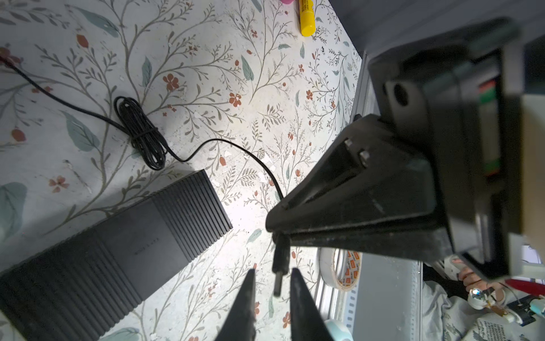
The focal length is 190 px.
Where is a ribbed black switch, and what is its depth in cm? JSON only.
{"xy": [118, 245], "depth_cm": 14.1}
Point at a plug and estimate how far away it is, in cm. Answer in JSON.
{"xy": [280, 259], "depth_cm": 9.1}
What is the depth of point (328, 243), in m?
0.093
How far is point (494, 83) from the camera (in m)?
0.056
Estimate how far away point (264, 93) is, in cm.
28.4
